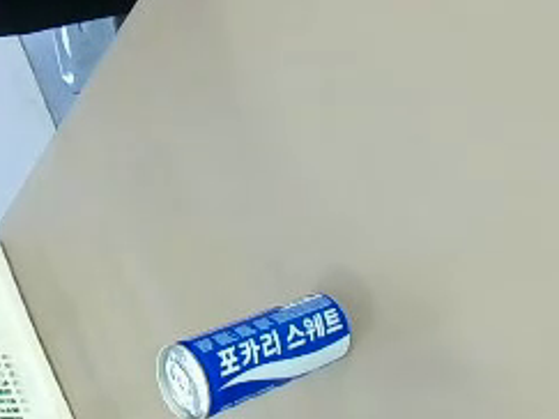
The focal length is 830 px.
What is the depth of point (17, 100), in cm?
262.0
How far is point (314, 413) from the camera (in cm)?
63.1
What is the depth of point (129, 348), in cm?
82.6
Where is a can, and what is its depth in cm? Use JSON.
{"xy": [256, 357], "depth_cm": 52.1}
